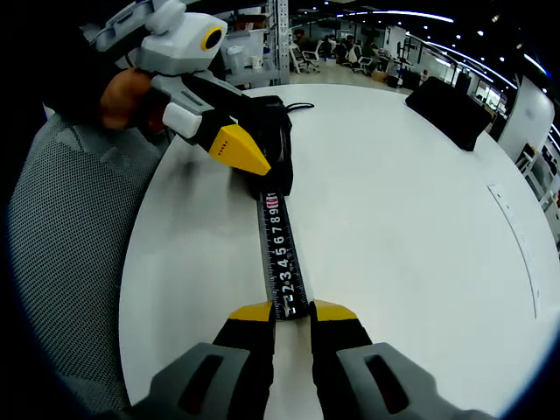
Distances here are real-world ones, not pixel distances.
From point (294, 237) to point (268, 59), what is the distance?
133.9cm

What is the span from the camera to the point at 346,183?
0.20m

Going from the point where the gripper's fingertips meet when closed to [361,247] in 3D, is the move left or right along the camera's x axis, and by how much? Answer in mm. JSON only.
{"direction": "right", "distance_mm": 61}

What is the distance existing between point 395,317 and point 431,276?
0.183 feet

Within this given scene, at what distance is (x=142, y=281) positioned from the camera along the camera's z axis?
13.2 centimetres

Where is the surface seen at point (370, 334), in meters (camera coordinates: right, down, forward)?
(0.062, 0.090, 0.107)

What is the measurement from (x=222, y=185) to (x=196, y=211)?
0.04 meters

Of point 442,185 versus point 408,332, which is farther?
point 442,185

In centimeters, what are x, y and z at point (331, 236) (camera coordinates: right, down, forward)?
(3.8, 2.0, 15.8)

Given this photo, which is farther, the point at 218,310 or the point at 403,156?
the point at 403,156

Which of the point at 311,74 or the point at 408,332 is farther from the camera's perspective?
the point at 311,74

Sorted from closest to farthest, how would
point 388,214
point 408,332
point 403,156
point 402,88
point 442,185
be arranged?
point 408,332 < point 388,214 < point 442,185 < point 403,156 < point 402,88

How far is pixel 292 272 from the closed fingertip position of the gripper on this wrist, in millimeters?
20

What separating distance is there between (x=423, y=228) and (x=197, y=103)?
240 mm

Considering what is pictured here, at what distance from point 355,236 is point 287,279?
7.4cm

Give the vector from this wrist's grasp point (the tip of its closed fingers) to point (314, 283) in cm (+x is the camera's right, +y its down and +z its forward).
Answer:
(1.7, -0.9, 0.9)

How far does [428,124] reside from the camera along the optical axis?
31.2cm

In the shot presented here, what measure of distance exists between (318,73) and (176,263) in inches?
172.05

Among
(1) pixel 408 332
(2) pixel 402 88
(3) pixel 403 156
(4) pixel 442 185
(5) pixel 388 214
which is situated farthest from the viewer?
(2) pixel 402 88

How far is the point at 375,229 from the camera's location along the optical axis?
0.16m

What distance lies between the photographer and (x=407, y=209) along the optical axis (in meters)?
0.17

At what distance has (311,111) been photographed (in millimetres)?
306

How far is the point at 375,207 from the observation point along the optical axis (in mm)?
175

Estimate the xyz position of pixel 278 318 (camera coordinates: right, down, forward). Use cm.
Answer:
(-0.6, 6.8, 10.8)

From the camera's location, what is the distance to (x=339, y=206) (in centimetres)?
17.7

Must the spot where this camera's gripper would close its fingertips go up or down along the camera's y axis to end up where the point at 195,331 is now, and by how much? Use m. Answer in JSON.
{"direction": "down", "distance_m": 0.030}

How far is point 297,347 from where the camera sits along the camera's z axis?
0.11m
